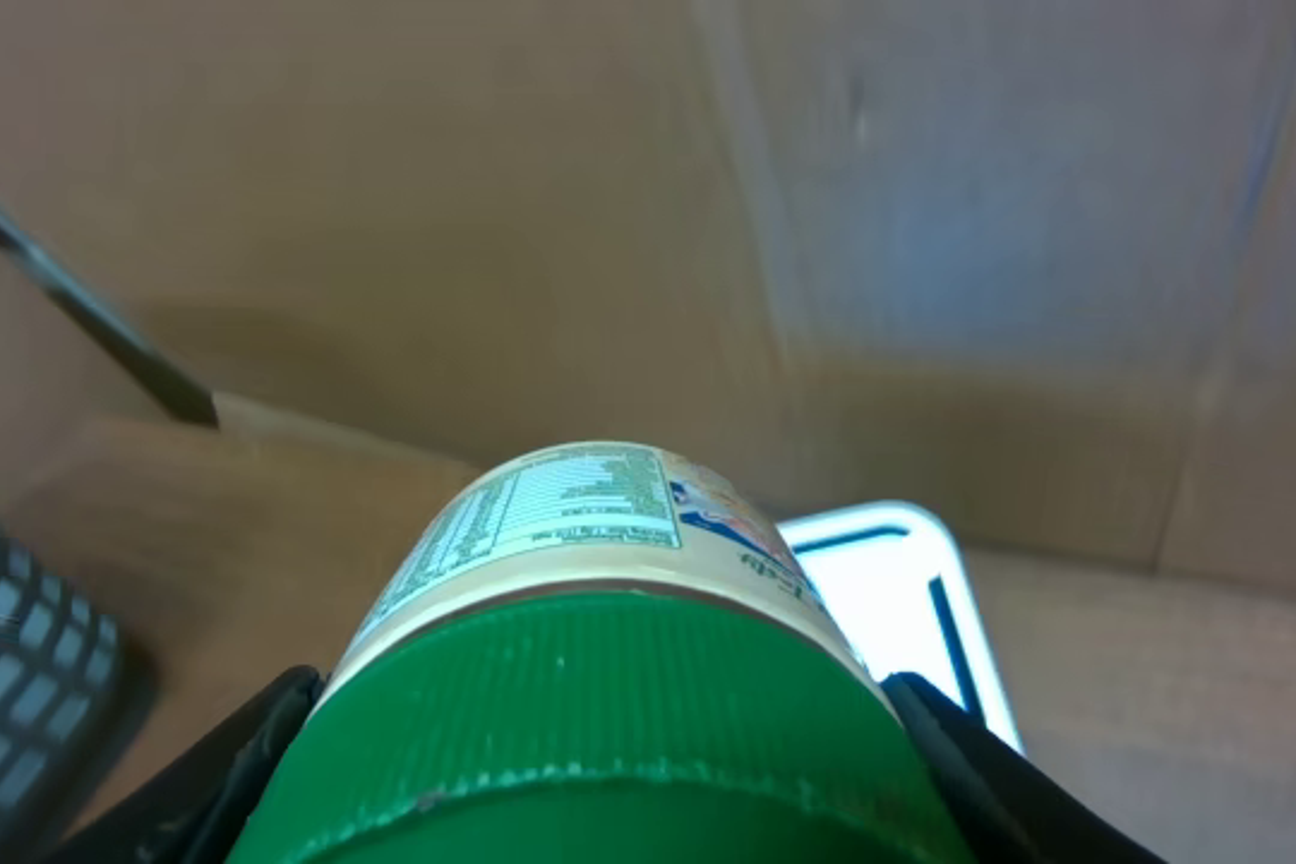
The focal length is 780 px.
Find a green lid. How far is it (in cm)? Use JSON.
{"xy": [610, 728], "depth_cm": 5.9}
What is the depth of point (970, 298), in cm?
27.0
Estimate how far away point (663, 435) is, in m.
0.421
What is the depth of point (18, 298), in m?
0.721
